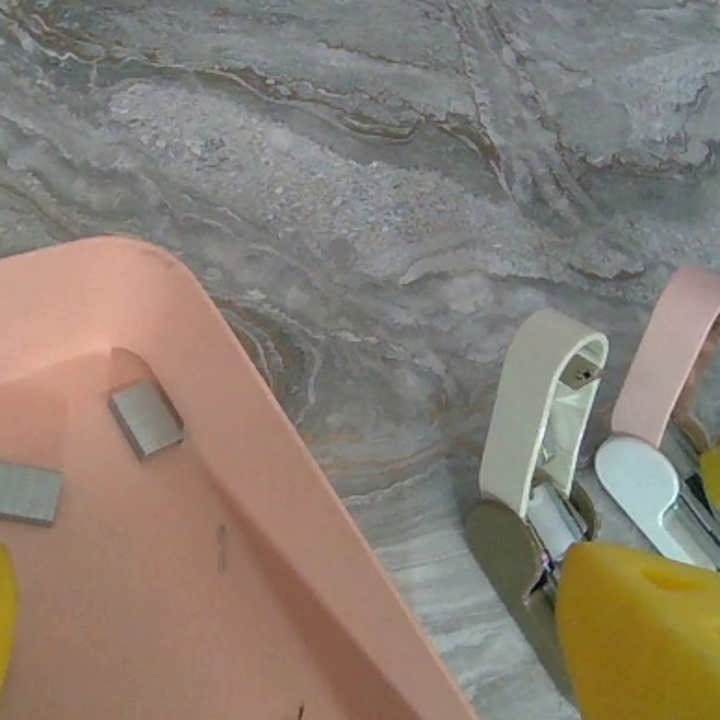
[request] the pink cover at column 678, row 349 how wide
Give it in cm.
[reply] 1.8 centimetres
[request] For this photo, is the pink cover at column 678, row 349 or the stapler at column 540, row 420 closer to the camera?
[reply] The stapler
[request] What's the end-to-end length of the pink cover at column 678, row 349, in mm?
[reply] 55 millimetres
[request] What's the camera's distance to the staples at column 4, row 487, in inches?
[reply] 7.0 inches
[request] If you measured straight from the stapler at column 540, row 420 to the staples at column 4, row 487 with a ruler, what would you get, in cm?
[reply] 13.2 centimetres
